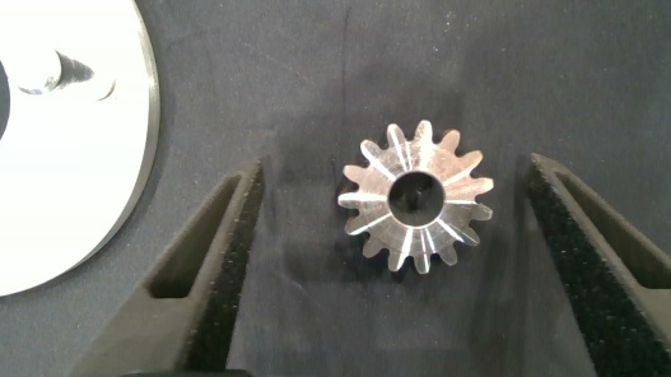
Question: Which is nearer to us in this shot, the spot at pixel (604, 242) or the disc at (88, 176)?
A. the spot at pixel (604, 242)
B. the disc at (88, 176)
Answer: A

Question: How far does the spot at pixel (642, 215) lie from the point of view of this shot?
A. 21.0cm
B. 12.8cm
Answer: B

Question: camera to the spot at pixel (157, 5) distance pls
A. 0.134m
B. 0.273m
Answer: A

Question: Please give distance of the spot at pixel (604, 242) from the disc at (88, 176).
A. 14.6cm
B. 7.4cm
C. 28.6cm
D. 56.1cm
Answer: A

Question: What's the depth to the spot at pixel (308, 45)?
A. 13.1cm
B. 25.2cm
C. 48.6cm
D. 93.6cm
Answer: A

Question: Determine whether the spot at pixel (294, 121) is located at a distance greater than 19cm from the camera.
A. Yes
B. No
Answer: B

